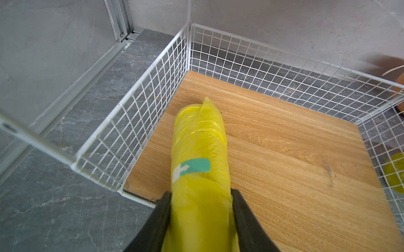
Q: Distance of point (362, 131) from the lens?
A: approx. 23.1 cm
Q: Distance of the shelf seen at (284, 142) from the lens?
A: approx. 19.0 cm
Q: Distance of point (99, 11) from the lens?
A: approx. 29.3 cm
Q: Distance of point (357, 51) from the lens?
A: approx. 30.7 cm
Q: Distance of point (297, 104) from the lens?
A: approx. 24.9 cm
